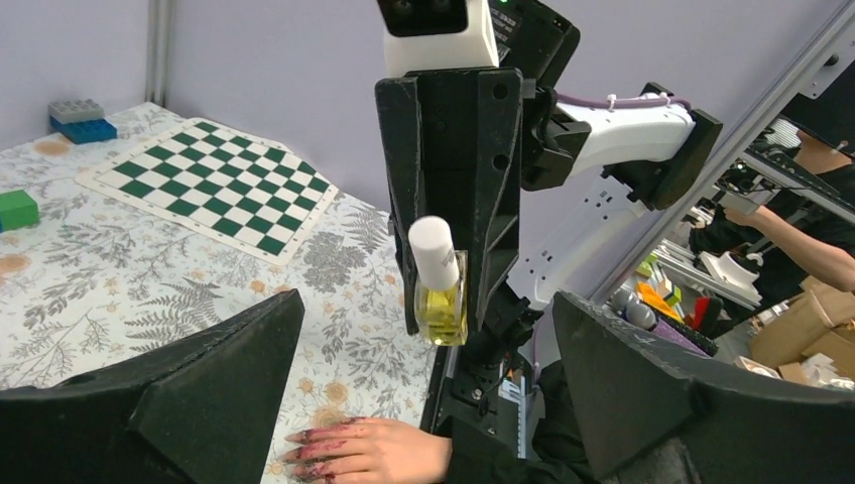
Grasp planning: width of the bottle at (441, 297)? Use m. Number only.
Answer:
0.021
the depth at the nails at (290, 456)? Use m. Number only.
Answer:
0.456
